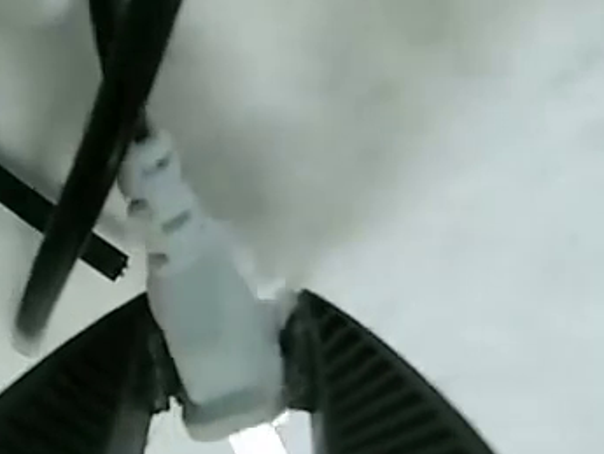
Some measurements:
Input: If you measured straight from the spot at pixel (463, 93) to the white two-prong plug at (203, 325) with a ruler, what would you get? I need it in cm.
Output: It comes to 4.8 cm.
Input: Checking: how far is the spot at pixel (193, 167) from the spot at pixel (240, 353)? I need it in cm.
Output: It comes to 2.9 cm.
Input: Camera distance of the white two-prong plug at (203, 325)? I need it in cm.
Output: I'd estimate 11.5 cm.
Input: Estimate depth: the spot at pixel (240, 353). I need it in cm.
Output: Maybe 11.8 cm.
